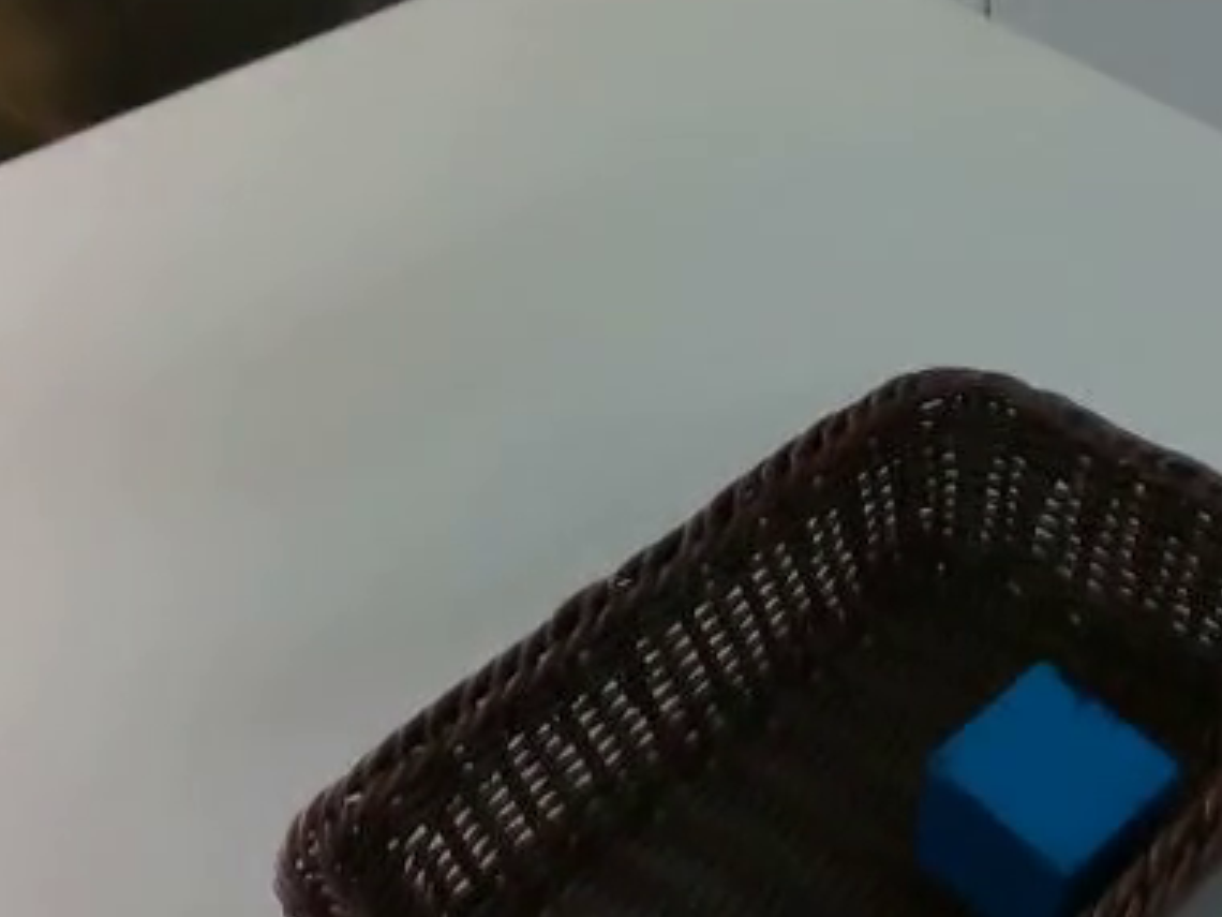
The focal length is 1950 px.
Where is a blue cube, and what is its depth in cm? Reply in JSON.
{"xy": [1049, 786], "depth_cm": 52.2}
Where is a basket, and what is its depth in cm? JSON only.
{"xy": [699, 748], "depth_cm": 60.3}
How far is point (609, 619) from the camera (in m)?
0.573
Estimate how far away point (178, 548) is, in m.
0.695
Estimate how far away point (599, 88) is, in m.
0.924
